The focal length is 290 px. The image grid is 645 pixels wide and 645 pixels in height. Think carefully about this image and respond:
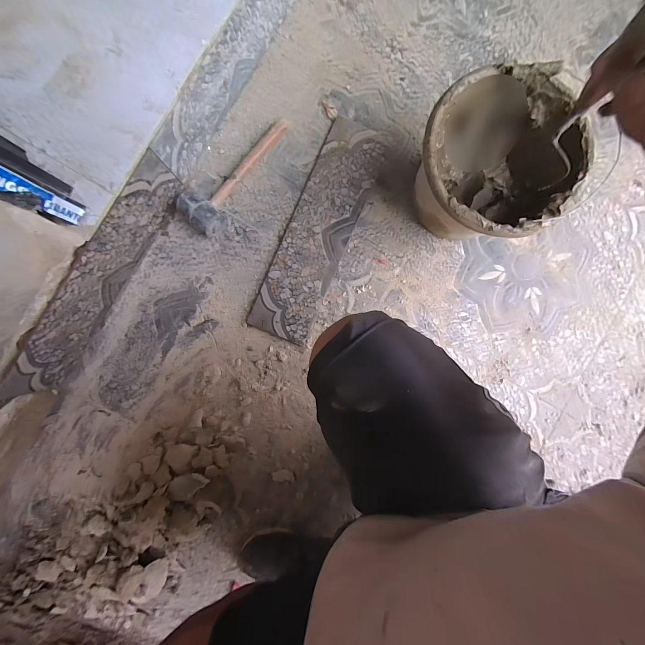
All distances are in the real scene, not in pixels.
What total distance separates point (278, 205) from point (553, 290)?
0.666 metres

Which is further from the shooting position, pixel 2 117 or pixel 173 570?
pixel 173 570

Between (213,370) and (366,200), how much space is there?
1.648 feet

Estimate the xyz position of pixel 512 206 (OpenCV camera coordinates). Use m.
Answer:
(0.367, -0.225, 0.553)

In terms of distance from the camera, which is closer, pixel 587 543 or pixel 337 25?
pixel 587 543

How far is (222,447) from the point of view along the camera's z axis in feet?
2.004

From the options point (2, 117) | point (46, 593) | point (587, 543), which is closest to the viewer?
point (587, 543)

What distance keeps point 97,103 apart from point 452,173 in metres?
0.633

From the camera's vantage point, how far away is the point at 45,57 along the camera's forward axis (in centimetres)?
46.4

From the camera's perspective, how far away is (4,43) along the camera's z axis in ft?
1.520

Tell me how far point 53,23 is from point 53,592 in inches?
41.35

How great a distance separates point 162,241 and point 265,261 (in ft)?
0.732

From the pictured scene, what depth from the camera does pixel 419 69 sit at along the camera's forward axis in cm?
64.2

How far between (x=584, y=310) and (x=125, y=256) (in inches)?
40.20

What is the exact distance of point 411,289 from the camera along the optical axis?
0.649 metres

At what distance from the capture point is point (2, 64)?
0.460 meters

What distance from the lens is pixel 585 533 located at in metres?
0.154

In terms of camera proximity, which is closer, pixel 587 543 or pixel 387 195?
pixel 587 543

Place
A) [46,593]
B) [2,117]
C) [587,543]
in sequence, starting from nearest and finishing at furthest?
[587,543], [2,117], [46,593]

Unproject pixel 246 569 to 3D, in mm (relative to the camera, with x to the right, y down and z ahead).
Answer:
(-156, 508, 587)

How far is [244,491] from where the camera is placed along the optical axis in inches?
24.40

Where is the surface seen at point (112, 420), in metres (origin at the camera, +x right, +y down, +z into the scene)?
(-0.444, 0.208, 0.603)

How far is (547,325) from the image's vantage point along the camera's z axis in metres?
0.669
